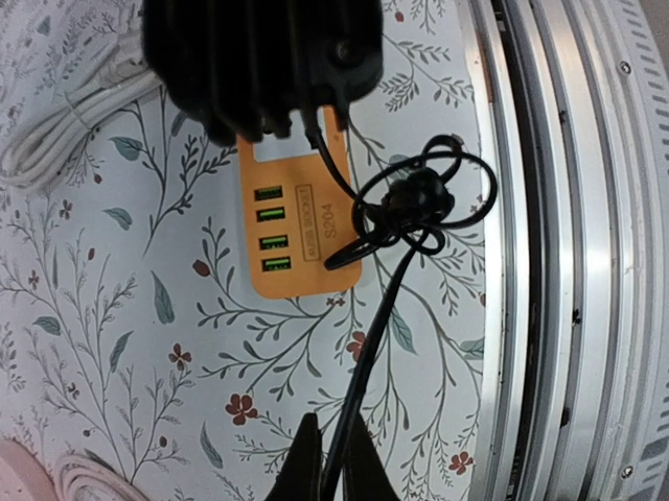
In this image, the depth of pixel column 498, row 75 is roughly 19.5cm.
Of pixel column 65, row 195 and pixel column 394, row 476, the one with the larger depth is pixel column 65, row 195.
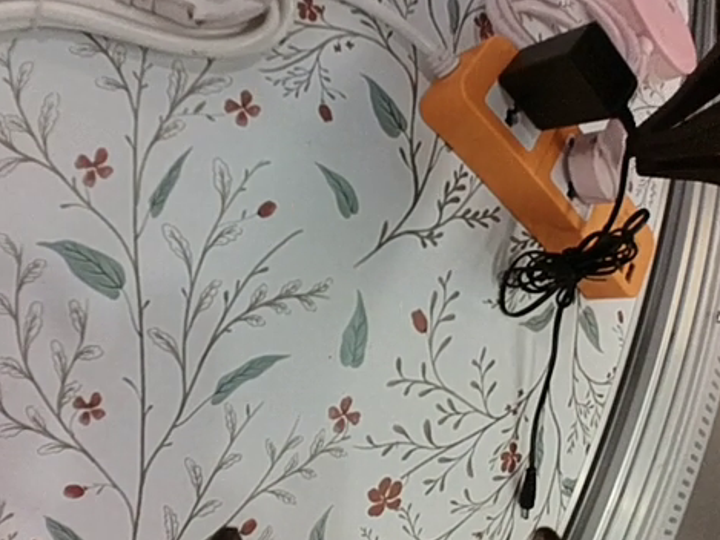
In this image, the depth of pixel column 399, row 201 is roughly 23.1cm.
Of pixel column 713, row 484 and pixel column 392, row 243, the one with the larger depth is pixel column 713, row 484.
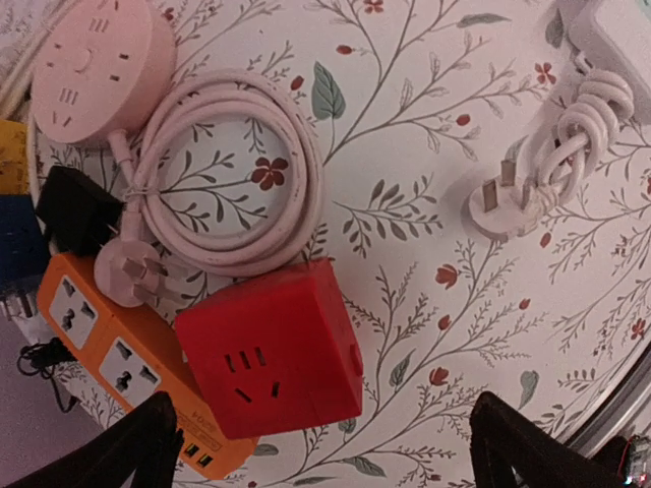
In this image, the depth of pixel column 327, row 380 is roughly 11.7cm.
